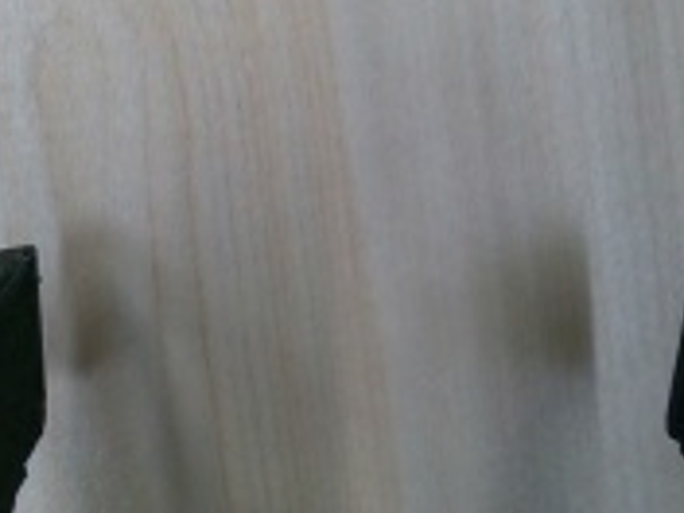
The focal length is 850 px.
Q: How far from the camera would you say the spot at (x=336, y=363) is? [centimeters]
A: Approximately 11.7 centimeters.
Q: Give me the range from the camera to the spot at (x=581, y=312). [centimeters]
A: Approximately 12.1 centimeters.
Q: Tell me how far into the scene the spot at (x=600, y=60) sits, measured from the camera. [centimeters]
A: Approximately 11.7 centimeters.
